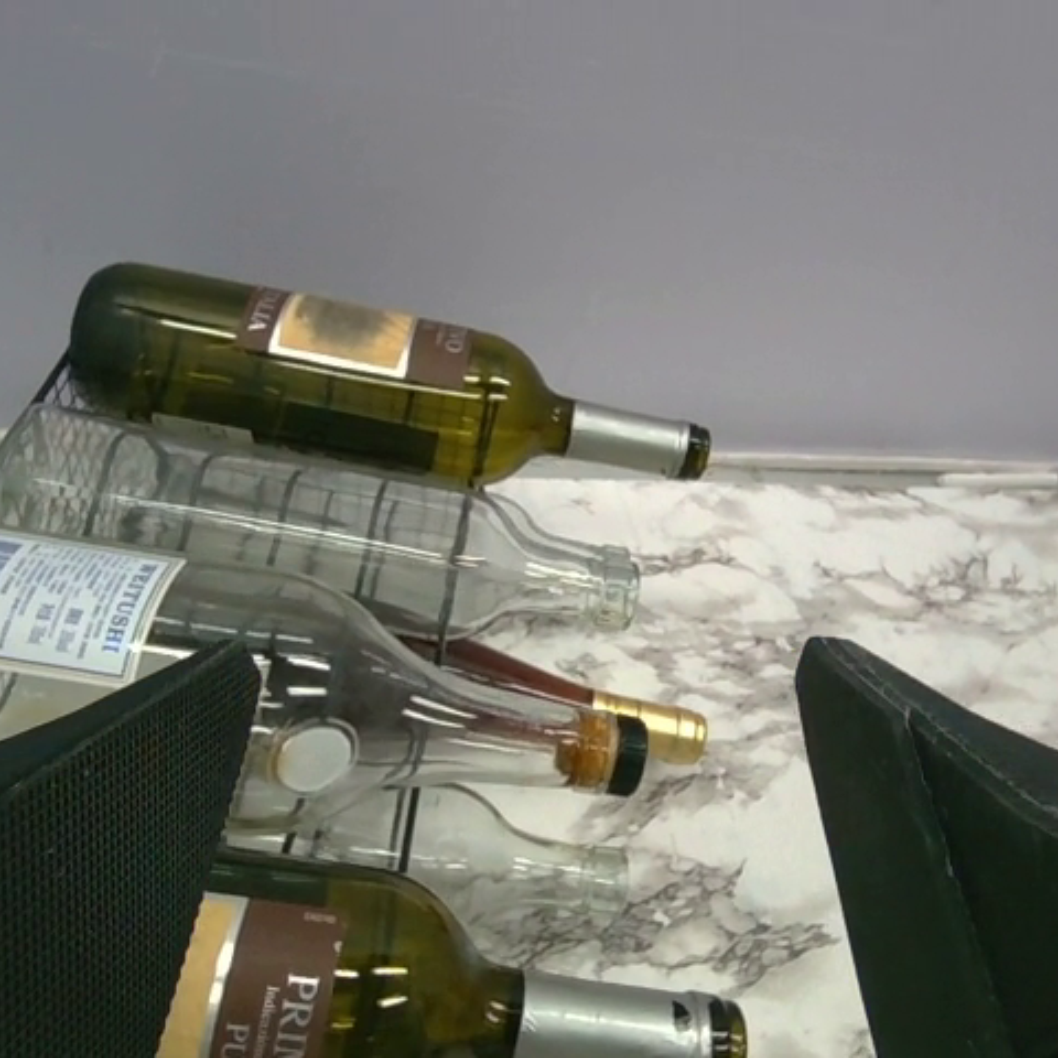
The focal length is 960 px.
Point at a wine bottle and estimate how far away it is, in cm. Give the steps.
Pixel: (378, 386)
Edge pixels: (71, 326), (709, 453)
Size in the image = √((709 − 71)² + (453 − 326)²) = 651 px
Actual size ≈ 29.4 cm
Depth = focal length × actual size ÷ size in the image = 960 × 29.4 ÷ 651 = 43.4 cm
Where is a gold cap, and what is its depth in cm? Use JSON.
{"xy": [675, 726], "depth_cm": 48.8}
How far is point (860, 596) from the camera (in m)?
0.653
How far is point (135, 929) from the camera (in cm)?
10.6
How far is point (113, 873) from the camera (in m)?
0.100
